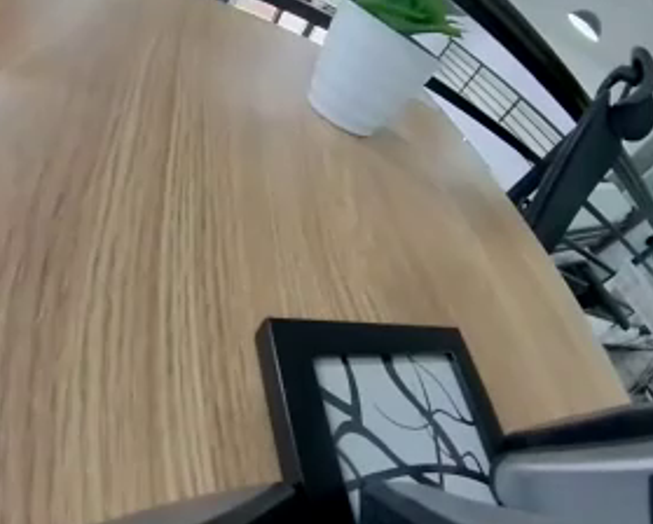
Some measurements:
Question: Camera distance of the white pot at (373,71) in centimeters? A rough figure will do.
Answer: About 28 cm from the camera.

Question: What is the true 3D distance from the white pot at (373,71) to point (282,338) in centimeters? A rough figure will do.
Answer: Close to 25 cm.

Question: What's the distance from my viewpoint to point (282,338) in centimeters? A rough figure will do.
Answer: Estimated at 13 cm.

Question: How far away does point (630,267) sit from the point where this was shot in centimeters? A rough figure will do.
Answer: About 143 cm.

Question: So how much further back is point (574,106) than point (464,253), then in centimeters? A rough figure will do.
Answer: By about 55 cm.

Question: From the viewpoint of this shot, is point (195,345) under 30 cm away? (yes/no)
Answer: yes

Question: depth from camera for point (66,45)
(Unit: centimeters) A rough figure will do.
Answer: Somewhere near 21 cm.

